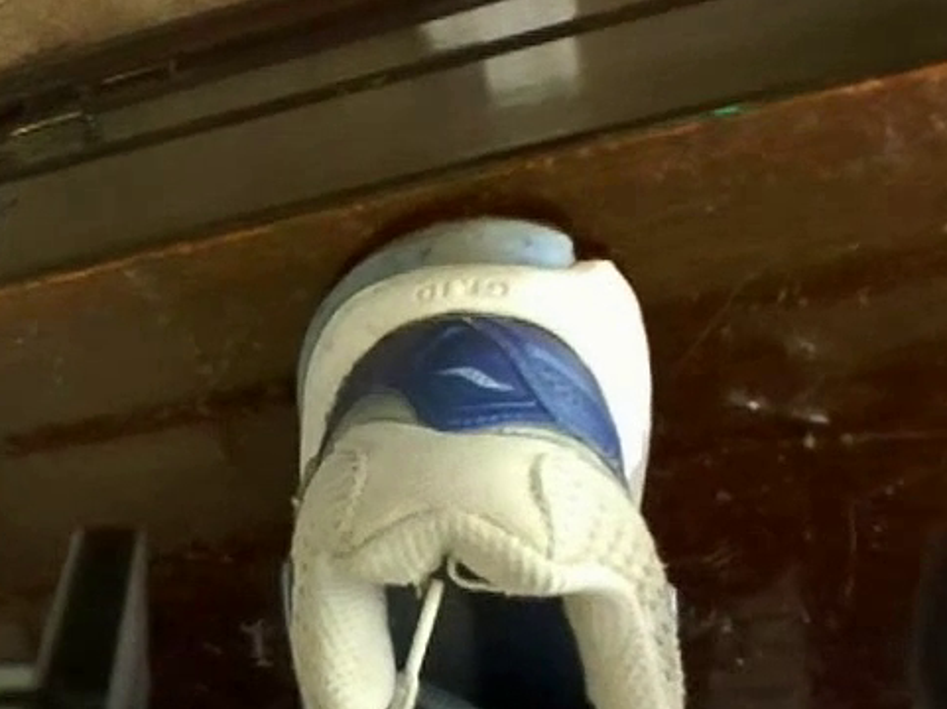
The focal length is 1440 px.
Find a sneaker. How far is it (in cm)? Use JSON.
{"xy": [481, 554], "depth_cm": 27.5}
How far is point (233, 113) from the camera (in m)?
0.70
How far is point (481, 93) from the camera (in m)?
0.56
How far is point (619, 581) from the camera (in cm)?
29.4
